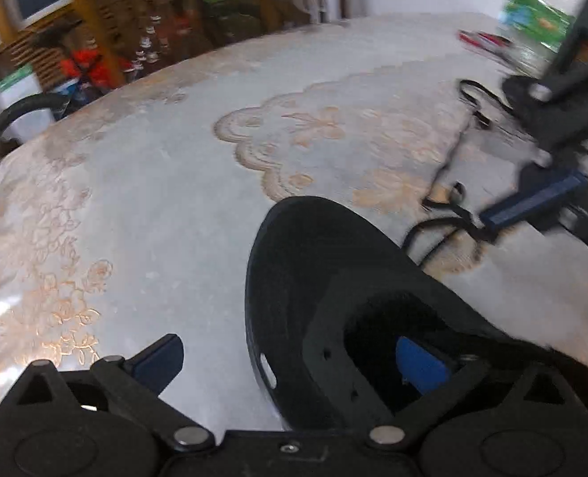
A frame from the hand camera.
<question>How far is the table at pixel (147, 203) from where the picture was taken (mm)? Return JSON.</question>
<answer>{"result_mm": 269}</answer>
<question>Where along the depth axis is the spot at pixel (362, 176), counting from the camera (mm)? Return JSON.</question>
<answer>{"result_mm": 272}</answer>
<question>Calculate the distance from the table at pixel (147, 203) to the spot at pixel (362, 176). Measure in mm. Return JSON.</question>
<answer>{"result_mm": 186}</answer>
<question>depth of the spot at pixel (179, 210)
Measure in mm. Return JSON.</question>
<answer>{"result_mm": 261}</answer>
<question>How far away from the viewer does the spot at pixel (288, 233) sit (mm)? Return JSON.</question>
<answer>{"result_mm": 167}</answer>
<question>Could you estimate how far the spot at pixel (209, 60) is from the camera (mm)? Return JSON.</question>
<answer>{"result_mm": 462}</answer>
